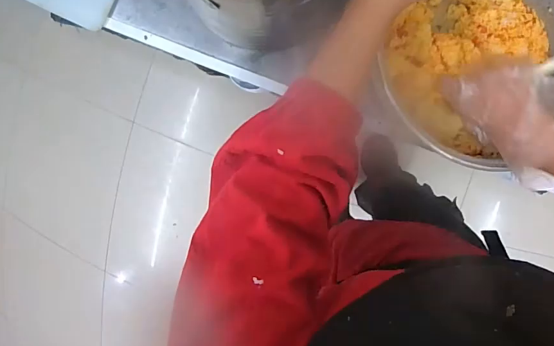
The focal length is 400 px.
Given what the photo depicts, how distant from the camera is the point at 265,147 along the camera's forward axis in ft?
0.90

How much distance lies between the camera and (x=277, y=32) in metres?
0.44

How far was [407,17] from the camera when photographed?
0.40 m

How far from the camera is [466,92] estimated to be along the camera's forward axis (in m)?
0.32

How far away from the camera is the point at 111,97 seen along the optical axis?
131.0cm

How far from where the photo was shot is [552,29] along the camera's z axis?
0.35 metres

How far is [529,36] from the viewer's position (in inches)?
14.47

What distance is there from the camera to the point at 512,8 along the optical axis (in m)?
0.37

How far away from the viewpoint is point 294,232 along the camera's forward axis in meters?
0.28
